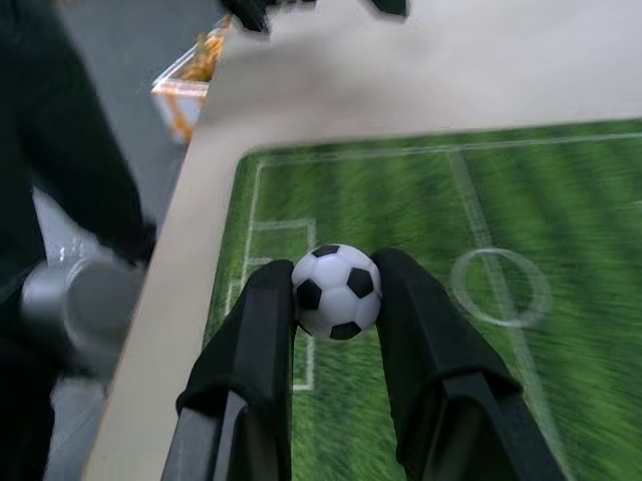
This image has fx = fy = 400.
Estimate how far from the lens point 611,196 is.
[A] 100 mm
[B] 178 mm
B

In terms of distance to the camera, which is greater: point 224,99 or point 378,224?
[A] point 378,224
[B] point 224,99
B

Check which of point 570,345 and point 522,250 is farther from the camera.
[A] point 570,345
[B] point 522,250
B

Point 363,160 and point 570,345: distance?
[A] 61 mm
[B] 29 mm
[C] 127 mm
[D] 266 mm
C

